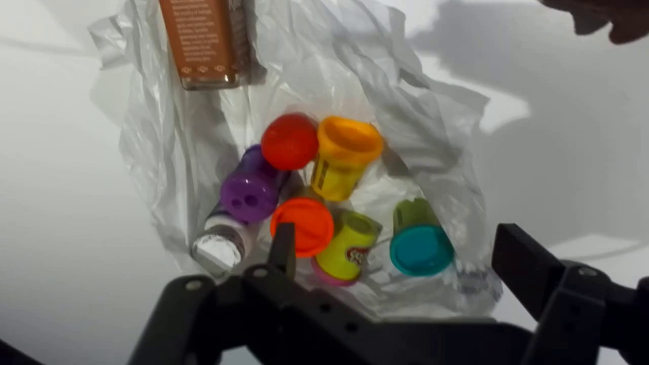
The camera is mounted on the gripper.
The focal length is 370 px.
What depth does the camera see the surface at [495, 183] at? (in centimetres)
~32 cm
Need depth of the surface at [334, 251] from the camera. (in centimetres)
~33 cm
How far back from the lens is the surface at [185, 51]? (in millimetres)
~241 mm
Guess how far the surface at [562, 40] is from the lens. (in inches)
~10 in
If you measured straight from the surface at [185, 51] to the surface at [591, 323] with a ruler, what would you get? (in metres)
~0.25 m
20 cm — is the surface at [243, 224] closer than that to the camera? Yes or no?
no
